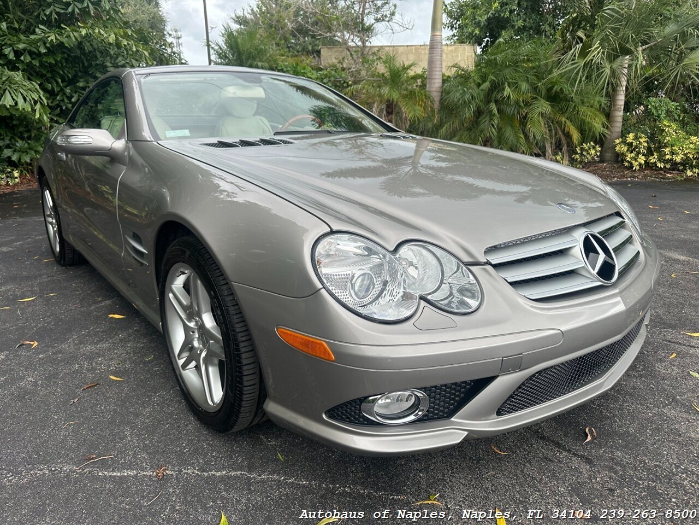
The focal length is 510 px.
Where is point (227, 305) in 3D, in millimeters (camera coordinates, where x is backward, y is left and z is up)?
(-1568, 378, -134)

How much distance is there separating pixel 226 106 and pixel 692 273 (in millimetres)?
3236

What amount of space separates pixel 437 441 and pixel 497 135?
679cm

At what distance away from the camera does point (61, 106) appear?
308 inches

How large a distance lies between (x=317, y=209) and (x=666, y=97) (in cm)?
942

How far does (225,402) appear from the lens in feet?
5.57

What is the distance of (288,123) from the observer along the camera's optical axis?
2.73 meters

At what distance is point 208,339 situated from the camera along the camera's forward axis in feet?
5.91

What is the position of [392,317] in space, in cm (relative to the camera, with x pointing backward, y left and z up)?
(-133, -11, -14)

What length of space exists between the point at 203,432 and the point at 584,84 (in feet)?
24.3

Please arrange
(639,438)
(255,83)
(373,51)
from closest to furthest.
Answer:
(639,438)
(255,83)
(373,51)

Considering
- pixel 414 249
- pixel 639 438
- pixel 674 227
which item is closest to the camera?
pixel 414 249

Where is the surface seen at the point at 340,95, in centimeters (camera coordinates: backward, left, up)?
(-337, 6, 111)

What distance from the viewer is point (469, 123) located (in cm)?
776

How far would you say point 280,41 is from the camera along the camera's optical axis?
16.7 meters

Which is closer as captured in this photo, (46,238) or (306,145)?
(306,145)

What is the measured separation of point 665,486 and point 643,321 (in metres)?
0.64

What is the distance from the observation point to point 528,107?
24.5 feet

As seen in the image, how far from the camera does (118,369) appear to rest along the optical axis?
2354 mm

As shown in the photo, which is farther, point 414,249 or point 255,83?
point 255,83

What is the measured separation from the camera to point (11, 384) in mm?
2244

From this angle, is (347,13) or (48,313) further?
(347,13)

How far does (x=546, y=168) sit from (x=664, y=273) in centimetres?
180
